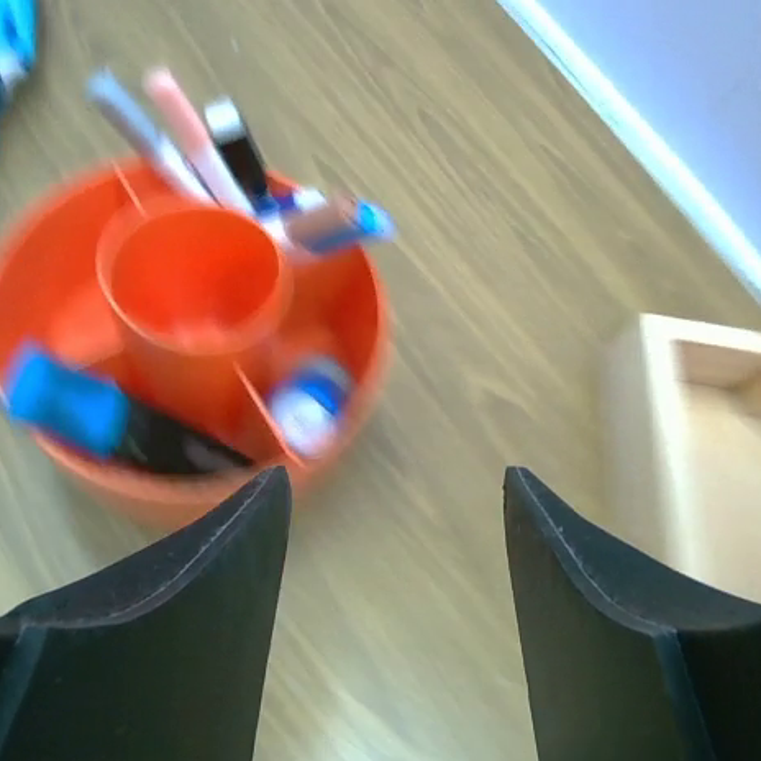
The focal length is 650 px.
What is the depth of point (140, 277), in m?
0.23
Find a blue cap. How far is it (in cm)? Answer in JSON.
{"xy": [76, 405], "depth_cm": 21.3}
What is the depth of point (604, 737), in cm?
6.9
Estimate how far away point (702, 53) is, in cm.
47.4
